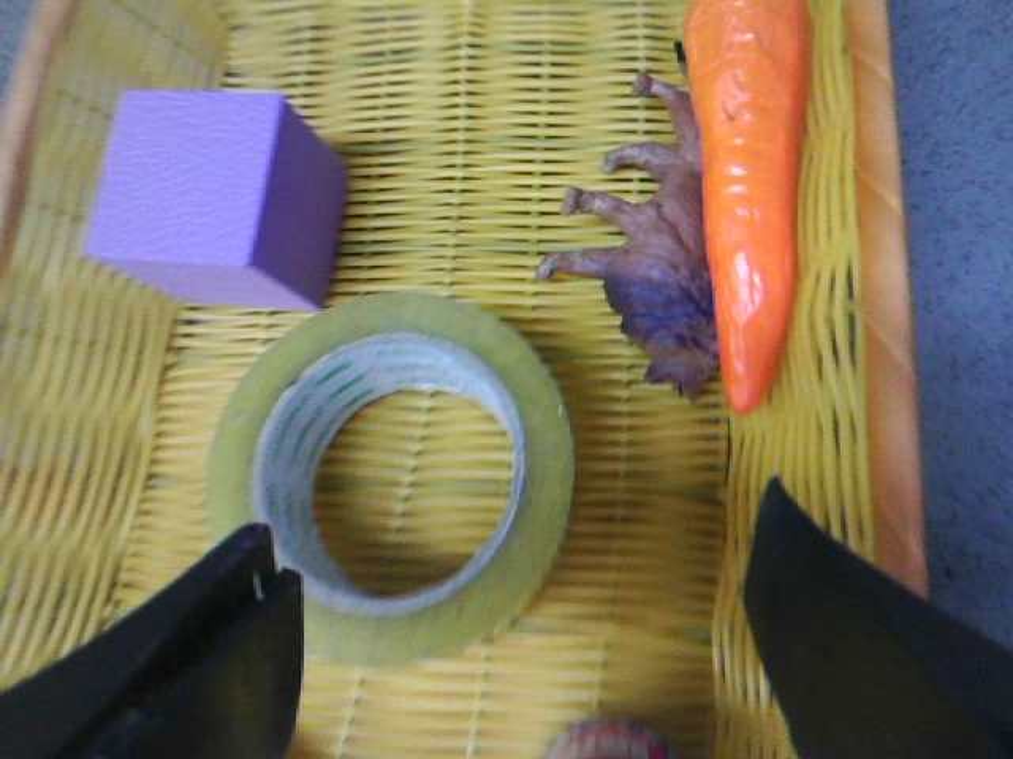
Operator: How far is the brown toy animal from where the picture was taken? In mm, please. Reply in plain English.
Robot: Looks like 261 mm.
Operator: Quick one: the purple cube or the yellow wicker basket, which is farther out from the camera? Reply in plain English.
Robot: My answer is the yellow wicker basket.
